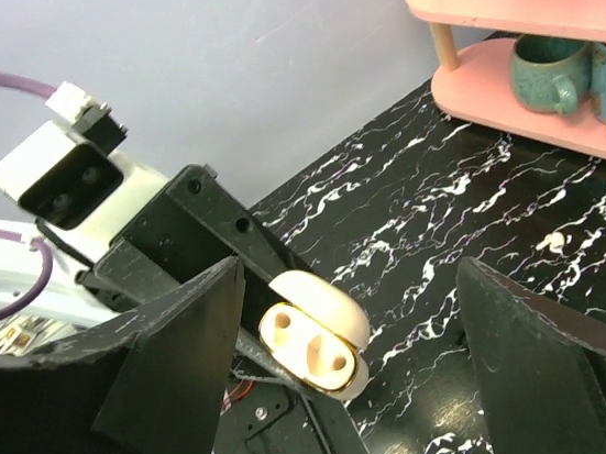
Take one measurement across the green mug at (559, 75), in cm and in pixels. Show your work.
True span ≈ 9.5 cm
Endpoints: (511, 70), (589, 79)
Apparent span = √((589 − 511)² + (79 − 70)²) = 79 px
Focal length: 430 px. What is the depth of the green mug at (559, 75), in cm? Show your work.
Depth = focal length × true span / apparent span = 430 × 9.5 / 79 = 51.7 cm
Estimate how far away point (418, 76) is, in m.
0.797
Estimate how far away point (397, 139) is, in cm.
72.0
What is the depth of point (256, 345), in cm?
19.9
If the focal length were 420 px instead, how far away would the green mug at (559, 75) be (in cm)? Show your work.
Depth = focal length × true span / apparent span = 420 × 9.5 / 79 = 50.5 cm
